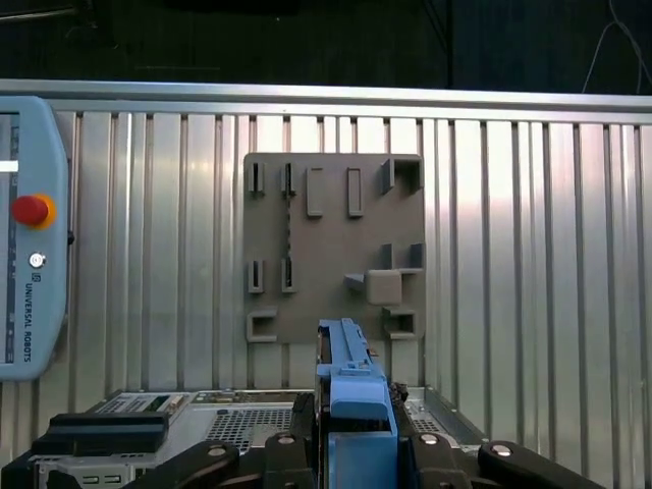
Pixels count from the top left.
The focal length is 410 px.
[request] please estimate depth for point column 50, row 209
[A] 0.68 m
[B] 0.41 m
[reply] [B]
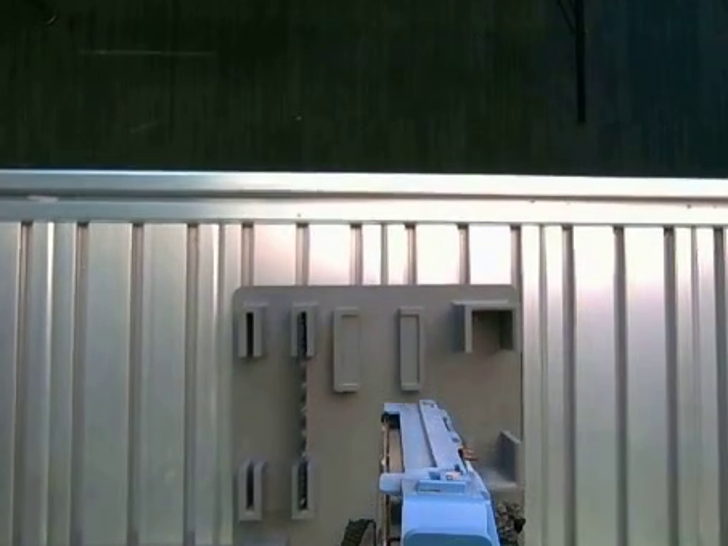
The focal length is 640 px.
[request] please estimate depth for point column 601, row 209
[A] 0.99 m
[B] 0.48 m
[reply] [B]
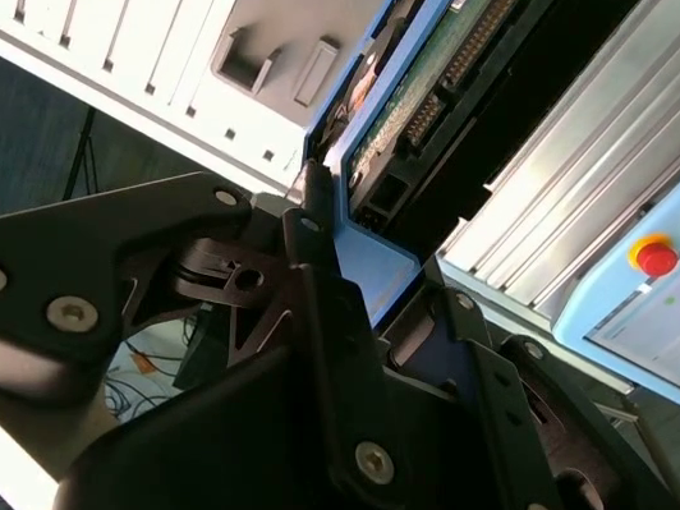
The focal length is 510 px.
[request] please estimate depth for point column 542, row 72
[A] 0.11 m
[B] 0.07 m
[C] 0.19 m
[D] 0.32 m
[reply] [A]
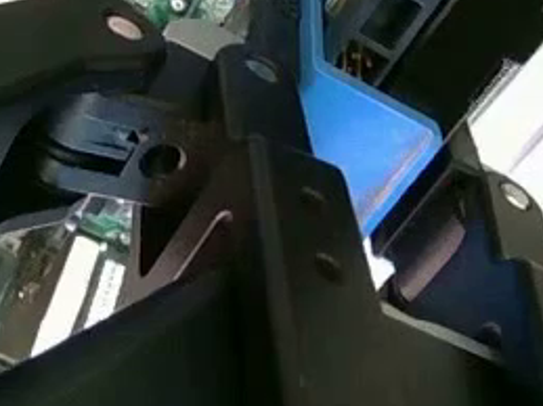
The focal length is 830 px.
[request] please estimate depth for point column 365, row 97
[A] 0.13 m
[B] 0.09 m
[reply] [A]
